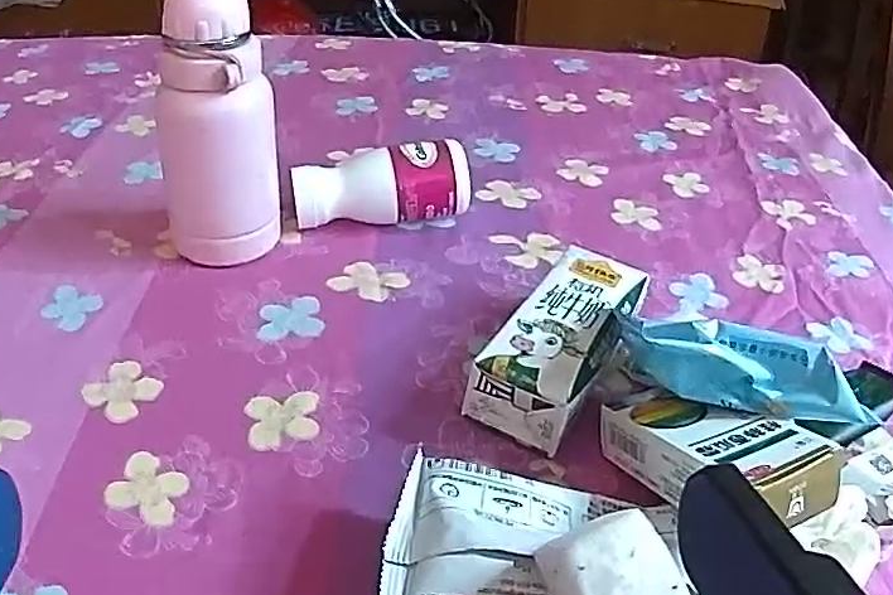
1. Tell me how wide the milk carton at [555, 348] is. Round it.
5cm.
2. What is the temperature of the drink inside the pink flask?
Can't tell from the photo
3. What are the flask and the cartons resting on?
They are on a table covered with a pink and purple cloth.
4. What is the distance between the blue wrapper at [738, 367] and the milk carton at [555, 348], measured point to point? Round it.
9cm.
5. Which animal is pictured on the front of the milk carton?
A cartoon cow
